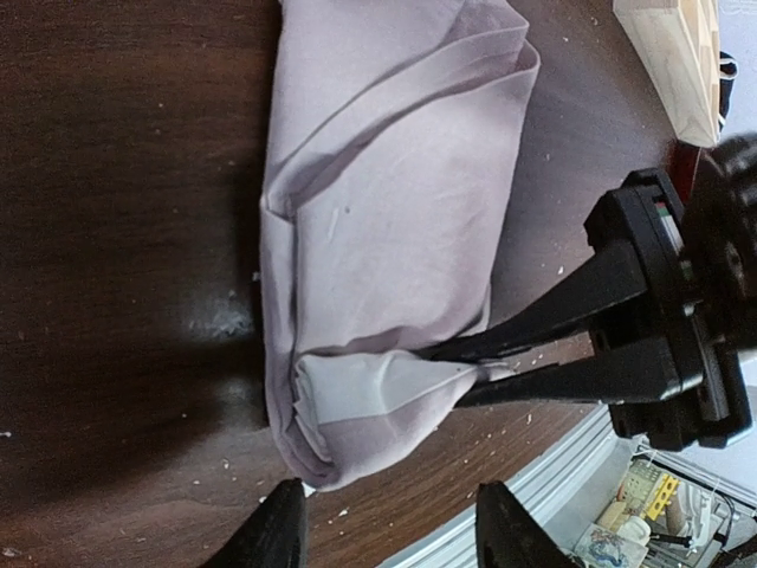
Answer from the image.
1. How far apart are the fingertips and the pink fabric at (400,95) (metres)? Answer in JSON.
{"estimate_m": 0.115}
